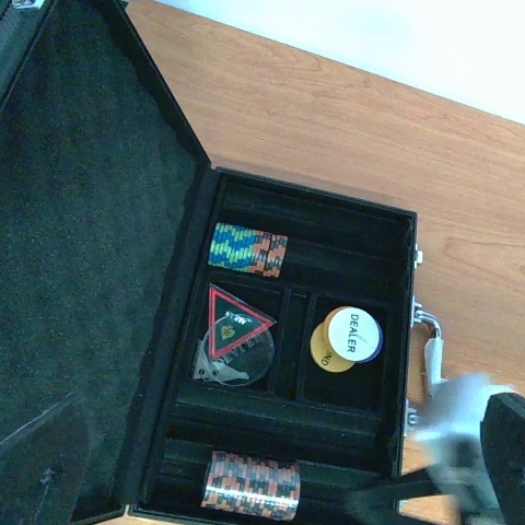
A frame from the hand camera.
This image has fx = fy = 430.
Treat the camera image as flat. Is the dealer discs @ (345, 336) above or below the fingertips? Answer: above
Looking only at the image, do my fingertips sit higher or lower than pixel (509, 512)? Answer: higher
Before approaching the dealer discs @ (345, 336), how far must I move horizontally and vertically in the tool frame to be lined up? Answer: 0.052 m to the right, 0.145 m down
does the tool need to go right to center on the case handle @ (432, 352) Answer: yes
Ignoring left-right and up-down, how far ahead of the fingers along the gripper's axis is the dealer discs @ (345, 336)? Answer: approx. 0.246 m
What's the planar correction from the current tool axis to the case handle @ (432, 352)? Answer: 0.137 m to the right, 0.171 m down
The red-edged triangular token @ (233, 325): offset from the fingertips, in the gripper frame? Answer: 0.046 m to the left, 0.135 m down, 0.247 m forward
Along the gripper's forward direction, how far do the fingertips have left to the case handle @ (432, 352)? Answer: approx. 0.257 m
